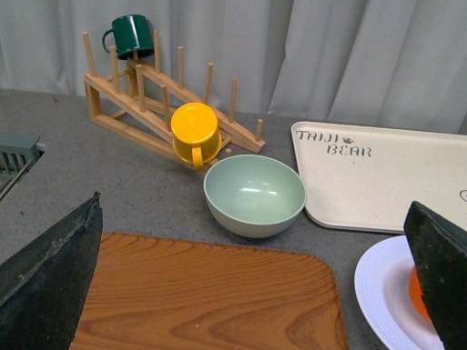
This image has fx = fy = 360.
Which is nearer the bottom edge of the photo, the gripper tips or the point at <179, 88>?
The gripper tips.
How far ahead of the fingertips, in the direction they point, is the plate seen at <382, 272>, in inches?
Around 8.2 inches.
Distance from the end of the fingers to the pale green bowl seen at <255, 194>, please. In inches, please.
Around 17.4 inches.
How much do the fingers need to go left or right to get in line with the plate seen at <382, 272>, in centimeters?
Right 18.1 centimeters.
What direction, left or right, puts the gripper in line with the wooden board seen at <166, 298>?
Left.
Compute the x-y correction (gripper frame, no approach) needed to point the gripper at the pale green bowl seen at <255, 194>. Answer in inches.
Right 1.8 inches, down 10.4 inches.
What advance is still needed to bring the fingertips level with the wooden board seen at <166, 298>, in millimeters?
Around 179 millimeters.
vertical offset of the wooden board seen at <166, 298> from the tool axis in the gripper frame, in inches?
Down 10.8 inches.
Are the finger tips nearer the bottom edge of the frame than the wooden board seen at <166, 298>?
No.
